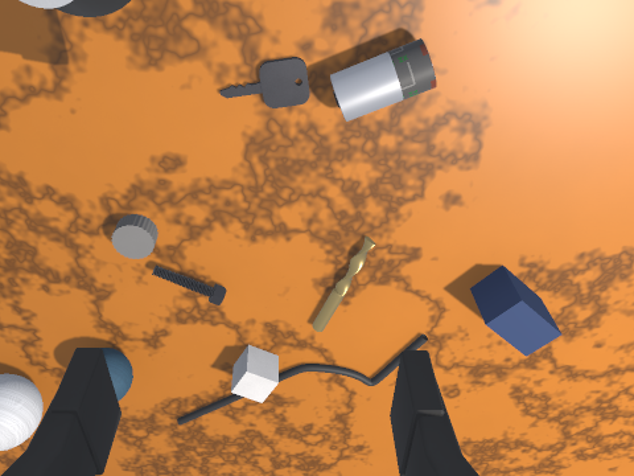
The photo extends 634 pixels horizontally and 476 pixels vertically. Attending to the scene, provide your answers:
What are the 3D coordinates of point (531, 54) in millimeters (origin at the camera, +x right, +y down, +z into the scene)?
(115, -99, 294)

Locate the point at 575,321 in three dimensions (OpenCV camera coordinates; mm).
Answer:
(195, 63, 414)

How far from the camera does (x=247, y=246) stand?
0.358 m

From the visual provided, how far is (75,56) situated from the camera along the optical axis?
0.919ft

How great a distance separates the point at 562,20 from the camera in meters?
0.285

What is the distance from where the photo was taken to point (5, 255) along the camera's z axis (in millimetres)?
352

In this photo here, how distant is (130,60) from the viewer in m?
0.283

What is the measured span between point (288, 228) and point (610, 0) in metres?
0.216

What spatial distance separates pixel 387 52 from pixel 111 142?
0.165 meters

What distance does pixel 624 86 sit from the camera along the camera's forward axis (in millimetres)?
308

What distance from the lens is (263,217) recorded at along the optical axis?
345mm

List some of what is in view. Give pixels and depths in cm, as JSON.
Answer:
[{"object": "key", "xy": [276, 83], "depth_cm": 29.2}, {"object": "cap", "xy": [135, 236], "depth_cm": 33.3}, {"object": "cube", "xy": [255, 374], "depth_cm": 39.3}, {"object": "battery", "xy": [383, 79], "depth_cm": 27.2}, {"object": "block", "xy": [514, 311], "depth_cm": 35.4}, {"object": "bolt", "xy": [192, 284], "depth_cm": 36.3}]

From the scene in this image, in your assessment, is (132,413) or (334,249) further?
(132,413)

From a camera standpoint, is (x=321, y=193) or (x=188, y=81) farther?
(x=321, y=193)

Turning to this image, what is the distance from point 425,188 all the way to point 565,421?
286 millimetres

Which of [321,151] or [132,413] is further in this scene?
[132,413]

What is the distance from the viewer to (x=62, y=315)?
38.5 cm

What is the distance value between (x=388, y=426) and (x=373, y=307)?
14.5 cm
